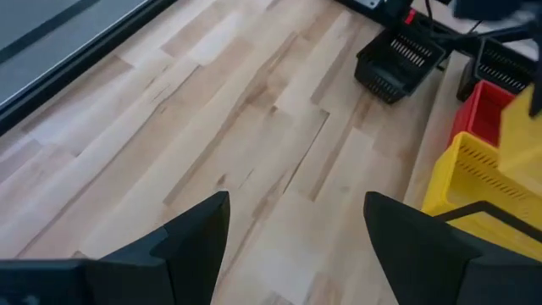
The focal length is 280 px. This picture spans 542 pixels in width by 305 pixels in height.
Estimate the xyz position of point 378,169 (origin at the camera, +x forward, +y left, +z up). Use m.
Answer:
(0.435, -0.167, -0.022)

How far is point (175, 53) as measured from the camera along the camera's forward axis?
46.7cm

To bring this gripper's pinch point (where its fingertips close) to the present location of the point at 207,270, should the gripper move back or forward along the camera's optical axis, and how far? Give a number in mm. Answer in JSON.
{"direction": "back", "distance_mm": 28}

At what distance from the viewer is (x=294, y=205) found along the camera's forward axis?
0.389m

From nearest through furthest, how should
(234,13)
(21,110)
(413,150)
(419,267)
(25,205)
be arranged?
(419,267) < (25,205) < (21,110) < (413,150) < (234,13)

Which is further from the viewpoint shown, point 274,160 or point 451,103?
point 451,103

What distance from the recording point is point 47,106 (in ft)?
1.286

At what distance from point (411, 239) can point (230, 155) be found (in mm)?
346

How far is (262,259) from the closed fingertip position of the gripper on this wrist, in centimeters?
27.0

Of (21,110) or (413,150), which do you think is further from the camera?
(413,150)

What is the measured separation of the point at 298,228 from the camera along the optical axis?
0.377m

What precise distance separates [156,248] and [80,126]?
16.28 inches

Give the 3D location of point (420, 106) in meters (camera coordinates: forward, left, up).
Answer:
(0.506, -0.273, 0.090)

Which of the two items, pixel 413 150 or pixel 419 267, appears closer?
pixel 419 267

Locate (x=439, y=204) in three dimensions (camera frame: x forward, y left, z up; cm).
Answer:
(31.6, -19.3, -5.8)

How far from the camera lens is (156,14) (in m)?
0.496

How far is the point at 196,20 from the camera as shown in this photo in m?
0.507

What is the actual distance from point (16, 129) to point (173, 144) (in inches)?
8.21

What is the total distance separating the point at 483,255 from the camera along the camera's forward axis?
5.9cm

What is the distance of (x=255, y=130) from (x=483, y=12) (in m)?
0.302

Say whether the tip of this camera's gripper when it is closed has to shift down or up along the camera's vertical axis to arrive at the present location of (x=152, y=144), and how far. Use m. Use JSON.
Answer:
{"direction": "up", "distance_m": 0.034}

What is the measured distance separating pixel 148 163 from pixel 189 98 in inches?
4.76

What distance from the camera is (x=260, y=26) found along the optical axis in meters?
0.526

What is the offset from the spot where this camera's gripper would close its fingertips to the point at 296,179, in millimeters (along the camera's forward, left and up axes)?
(297, -25, -17)

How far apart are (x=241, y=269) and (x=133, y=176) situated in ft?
0.627

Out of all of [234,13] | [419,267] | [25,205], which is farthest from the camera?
[234,13]

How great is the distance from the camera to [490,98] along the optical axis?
0.413 meters
